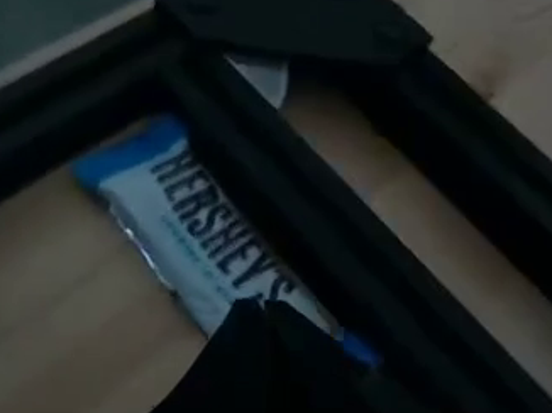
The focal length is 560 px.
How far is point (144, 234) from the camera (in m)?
0.146
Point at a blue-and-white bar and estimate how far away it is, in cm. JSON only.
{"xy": [217, 251], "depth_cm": 14.5}
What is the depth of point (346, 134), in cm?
17.3
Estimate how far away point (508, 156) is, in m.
0.153
